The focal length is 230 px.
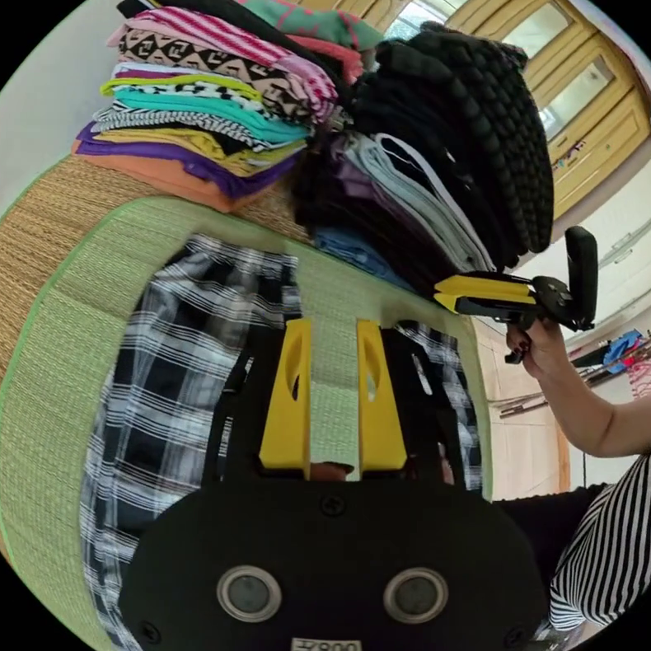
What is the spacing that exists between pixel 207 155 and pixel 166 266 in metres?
0.159

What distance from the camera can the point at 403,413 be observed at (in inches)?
2.89

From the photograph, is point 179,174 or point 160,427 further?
point 179,174

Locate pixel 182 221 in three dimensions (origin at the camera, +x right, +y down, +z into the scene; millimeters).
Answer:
(-204, -148, 276)

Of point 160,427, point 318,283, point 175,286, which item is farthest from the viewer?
point 318,283

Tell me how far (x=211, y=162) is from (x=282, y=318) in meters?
0.242

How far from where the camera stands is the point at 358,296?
374mm

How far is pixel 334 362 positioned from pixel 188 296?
200 mm

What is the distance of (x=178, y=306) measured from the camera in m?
0.232

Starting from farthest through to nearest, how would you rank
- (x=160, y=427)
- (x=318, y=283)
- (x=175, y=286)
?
1. (x=318, y=283)
2. (x=175, y=286)
3. (x=160, y=427)

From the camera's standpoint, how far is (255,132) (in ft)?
0.802

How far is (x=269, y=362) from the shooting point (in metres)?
0.093

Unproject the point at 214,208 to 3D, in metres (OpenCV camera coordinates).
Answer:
(-0.157, -0.165, 0.283)

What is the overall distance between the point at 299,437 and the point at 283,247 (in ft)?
1.052

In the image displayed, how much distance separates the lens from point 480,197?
10.29 inches

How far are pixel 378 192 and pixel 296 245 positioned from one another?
15.0 cm

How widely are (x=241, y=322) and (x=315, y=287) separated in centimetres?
12.6

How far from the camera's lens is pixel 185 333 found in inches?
8.93

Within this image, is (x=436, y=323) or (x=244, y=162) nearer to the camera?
(x=244, y=162)

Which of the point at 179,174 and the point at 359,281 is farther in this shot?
the point at 359,281

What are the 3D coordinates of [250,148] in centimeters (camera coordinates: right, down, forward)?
(-10.7, -24.7, 26.1)

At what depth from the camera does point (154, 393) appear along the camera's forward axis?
18.9 cm

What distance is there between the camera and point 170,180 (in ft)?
0.800
